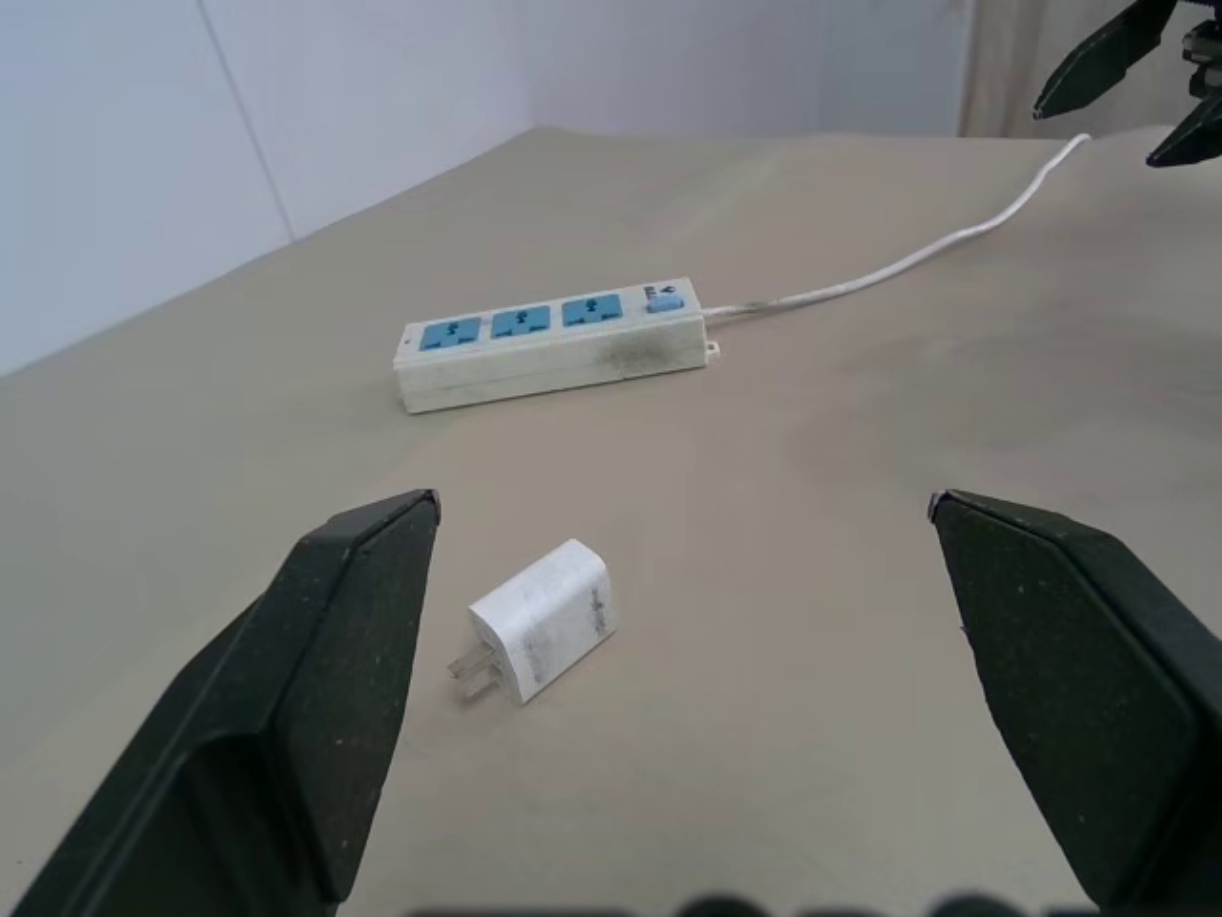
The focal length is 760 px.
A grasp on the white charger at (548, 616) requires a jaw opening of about 3.6 centimeters.
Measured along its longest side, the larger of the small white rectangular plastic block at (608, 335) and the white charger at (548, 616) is the small white rectangular plastic block.
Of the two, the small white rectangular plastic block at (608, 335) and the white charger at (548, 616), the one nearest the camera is the white charger.
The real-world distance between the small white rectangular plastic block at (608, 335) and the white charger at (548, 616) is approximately 19.3 centimeters.
